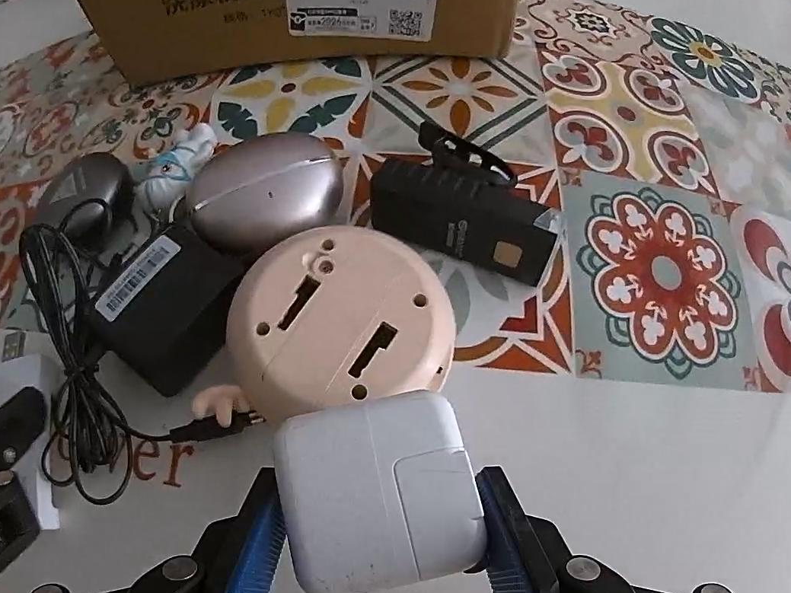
As the camera sees it, getting the black power brick @ (168, 307) to the white cube-shaped power adapter @ (374, 521) takes a move of 7.2 cm right, 5.3 cm down and 5.4 cm back.
Pushing the black battery pack to the white cube-shaped power adapter moves it, in depth from the camera, closer
Looking at the image, the black battery pack is positioned relative to the white cube-shaped power adapter in this vertical direction: up.
The horizontal direction the black battery pack must move in the image to reach the black power brick @ (168, 307) is left.
